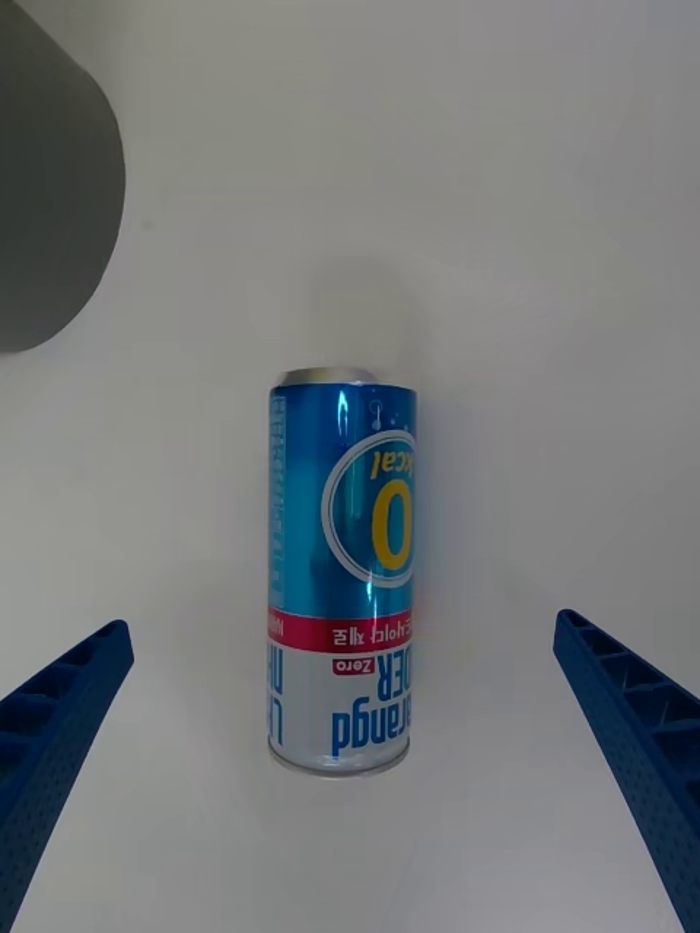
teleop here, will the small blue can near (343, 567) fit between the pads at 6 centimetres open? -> yes
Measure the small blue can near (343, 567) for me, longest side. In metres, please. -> It's about 0.129 metres long.
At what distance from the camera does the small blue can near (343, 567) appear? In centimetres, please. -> The small blue can near (343, 567) sits about 18.3 centimetres away.
